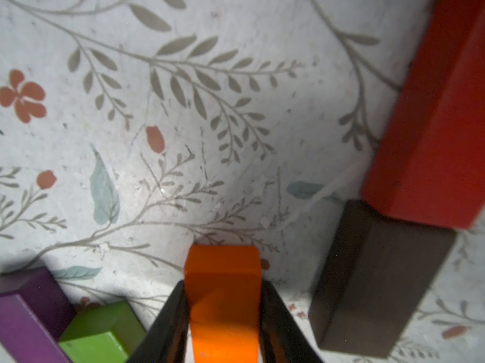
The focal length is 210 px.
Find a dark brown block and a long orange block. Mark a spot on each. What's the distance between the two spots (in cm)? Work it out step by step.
Dark brown block: pixel (385, 257), depth ≈ 7.0 cm
Long orange block: pixel (222, 270), depth ≈ 7.8 cm
Offset across the image ≈ 5.6 cm
Depth offset = 7.8 − 7.0 = 0.8 cm
Straight-line distance = √(offset across the image² + depth offset²) = √(5.6² + 0.8²) = 5.7 cm
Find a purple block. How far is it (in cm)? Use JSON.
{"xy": [23, 306], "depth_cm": 8.9}
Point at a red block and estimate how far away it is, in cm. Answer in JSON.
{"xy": [460, 127], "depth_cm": 5.6}
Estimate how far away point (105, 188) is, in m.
0.083
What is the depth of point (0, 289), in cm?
9.0
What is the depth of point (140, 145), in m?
0.077
